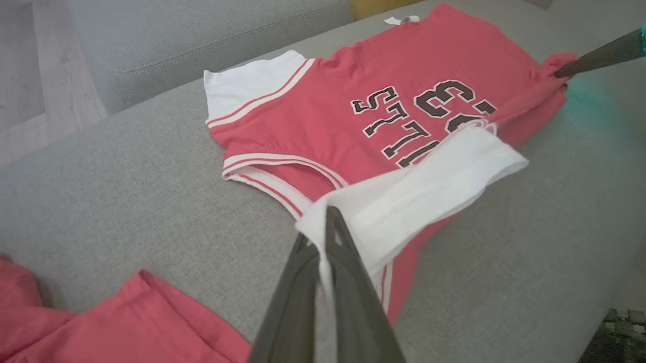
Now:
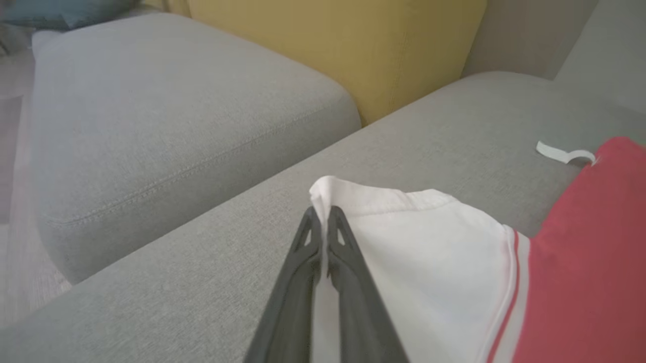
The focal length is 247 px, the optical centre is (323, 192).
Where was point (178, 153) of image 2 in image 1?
[204, 30]
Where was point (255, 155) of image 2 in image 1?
[263, 40]
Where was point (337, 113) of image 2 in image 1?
[334, 14]
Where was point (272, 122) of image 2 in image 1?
[278, 14]
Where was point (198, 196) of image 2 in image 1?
[218, 66]
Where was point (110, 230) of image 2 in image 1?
[156, 81]
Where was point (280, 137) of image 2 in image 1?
[284, 28]
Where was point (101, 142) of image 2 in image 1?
[143, 18]
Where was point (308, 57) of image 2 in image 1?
out of view
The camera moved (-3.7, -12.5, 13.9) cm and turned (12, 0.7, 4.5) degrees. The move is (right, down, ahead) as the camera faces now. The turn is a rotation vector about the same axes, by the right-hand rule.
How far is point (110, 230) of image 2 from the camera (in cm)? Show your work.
In image 1: (156, 81)
Lens distortion: too large to triangulate
Depth by eye ≈ 29.6 cm
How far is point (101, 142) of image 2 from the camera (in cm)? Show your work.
In image 1: (143, 18)
Lens distortion: too large to triangulate
Depth by eye ≈ 33.9 cm
